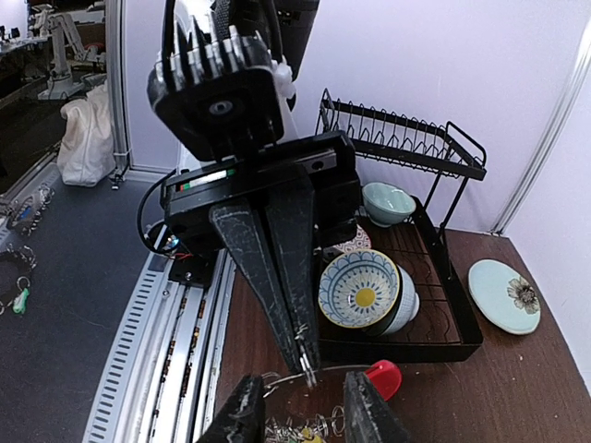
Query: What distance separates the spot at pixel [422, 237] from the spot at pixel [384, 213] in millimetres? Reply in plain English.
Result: That's roughly 115 millimeters.
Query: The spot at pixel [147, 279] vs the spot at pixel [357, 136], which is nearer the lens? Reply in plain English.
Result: That would be the spot at pixel [147, 279].
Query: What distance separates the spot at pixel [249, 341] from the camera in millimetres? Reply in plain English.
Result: I'd say 413 millimeters.
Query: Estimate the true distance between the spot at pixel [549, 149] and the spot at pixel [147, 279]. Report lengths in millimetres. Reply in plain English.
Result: Roughly 939 millimeters in a straight line.
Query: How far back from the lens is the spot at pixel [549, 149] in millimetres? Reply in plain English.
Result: Depth: 613 millimeters.
